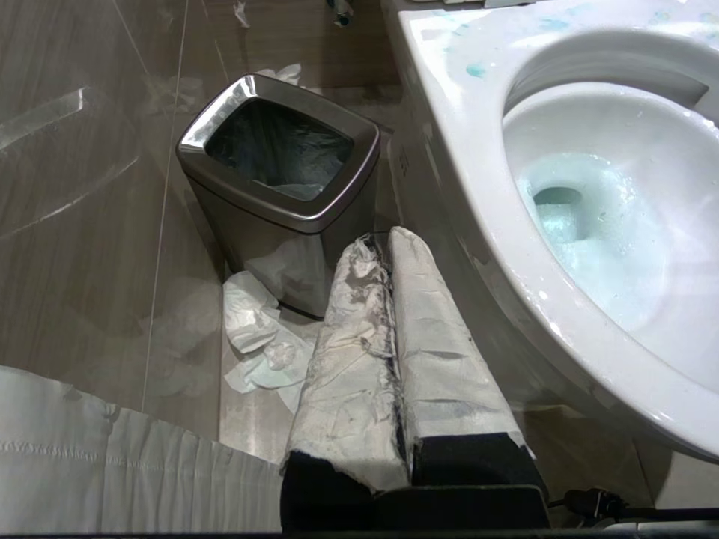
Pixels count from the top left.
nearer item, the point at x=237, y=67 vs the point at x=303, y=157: the point at x=303, y=157
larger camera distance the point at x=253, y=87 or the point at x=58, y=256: the point at x=253, y=87
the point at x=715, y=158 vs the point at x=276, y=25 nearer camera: the point at x=715, y=158
